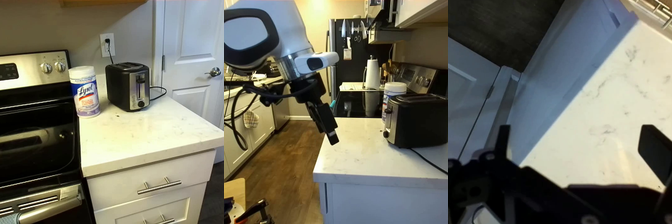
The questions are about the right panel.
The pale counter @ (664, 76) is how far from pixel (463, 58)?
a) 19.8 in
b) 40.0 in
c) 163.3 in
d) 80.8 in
b

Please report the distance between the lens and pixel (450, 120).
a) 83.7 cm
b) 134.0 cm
a

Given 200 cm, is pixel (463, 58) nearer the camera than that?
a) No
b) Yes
b

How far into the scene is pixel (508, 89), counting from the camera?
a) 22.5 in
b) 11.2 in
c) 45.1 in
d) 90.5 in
c

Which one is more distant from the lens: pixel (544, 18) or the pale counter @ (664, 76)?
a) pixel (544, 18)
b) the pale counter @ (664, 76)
a

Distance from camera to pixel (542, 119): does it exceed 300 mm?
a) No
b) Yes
b

